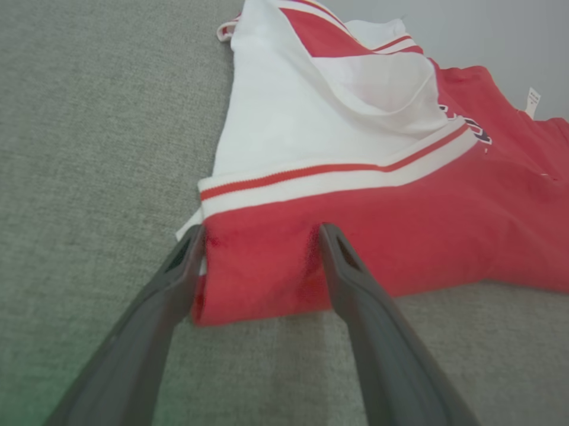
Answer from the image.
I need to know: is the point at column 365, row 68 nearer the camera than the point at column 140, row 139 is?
no

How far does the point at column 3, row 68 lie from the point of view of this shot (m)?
0.106

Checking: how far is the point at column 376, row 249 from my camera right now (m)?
0.123

